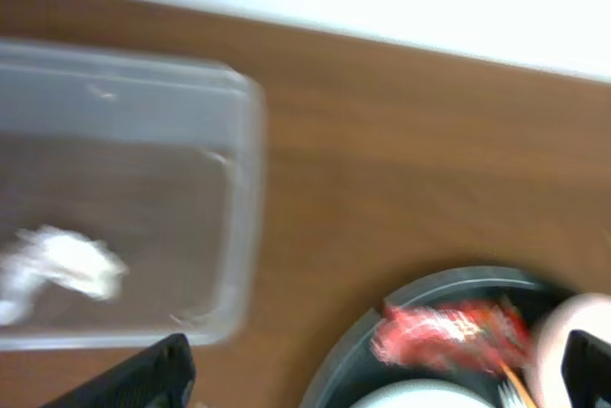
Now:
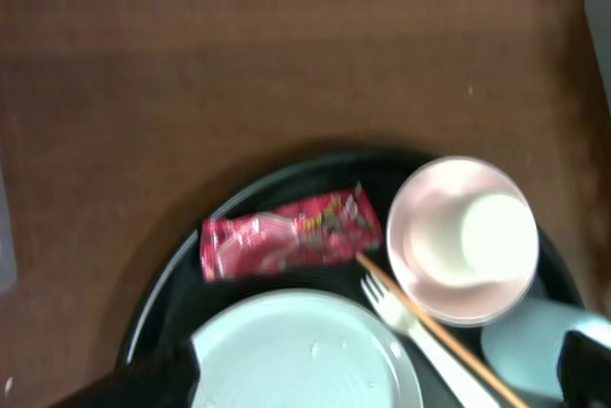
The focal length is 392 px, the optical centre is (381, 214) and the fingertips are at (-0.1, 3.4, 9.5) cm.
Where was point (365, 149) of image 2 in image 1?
[514, 270]
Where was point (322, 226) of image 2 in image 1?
[480, 335]
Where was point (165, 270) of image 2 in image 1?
[355, 345]
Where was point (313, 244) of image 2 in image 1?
[470, 349]
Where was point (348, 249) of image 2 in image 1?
[501, 362]
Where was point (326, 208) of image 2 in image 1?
[484, 320]
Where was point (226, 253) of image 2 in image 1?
[402, 341]
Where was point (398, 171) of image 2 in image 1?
[545, 301]
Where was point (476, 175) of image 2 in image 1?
out of view
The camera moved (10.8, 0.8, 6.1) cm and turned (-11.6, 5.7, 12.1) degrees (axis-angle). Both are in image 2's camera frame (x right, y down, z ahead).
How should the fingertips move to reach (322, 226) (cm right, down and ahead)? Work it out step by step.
In image 1: (480, 335)
Lens distortion: small
Without the rotation = (480, 335) rotated by (11.6, -5.7, -12.1) degrees = (450, 233)
Disparity in x = 450 - 322 = 128 px
Pixels from centre = 450 - 381 = 69 px
Depth = (focal length * move right - pixels from centre * move ahead) / disparity = (392 * 10.8 - 69 * 6.1) / 128 = (4233.6 - 420.9) / 128 = 3812.7 / 128 = 29.8 cm
Right of the camera = (x - centre x) * depth / focal length = (322 - 381) * 29.8 / 392 = -4.5 cm
Down from the camera = (y - centre y) * depth / focal length = (226 - 214) * 29.8 / 392 = 0.9 cm
From the fingertips = (right, down, depth) - fingertips = (-4.5, 0.9, 29.8) - (-0.1, 3.4, 9.5) = (-4.4, -2.5, 20.3) cm
Between the fingers? no
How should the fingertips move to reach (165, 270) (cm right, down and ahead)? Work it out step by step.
In image 1: (355, 345)
Lens distortion: small
Without the rotation = (355, 345) rotated by (11.6, -5.7, -12.1) degrees = (337, 269)
Disparity in x = 337 - 165 = 172 px
Pixels from centre = 337 - 381 = -44 px
Depth = (focal length * move right - pixels from centre * move ahead) / disparity = (392 * 10.8 - (-44) * 6.1) / 172 = (4233.6 - (-268.4)) / 172 = 4502 / 172 = 26.2 cm
Right of the camera = (x - centre x) * depth / focal length = (165 - 381) * 26.2 / 392 = -14.4 cm
Down from the camera = (y - centre y) * depth / focal length = (270 - 214) * 26.2 / 392 = 3.7 cm
From the fingertips = (right, down, depth) - fingertips = (-14.4, 3.7, 26.2) - (-0.1, 3.4, 9.5) = (-14.3, 0.3, 16.7) cm
Between the fingers? no
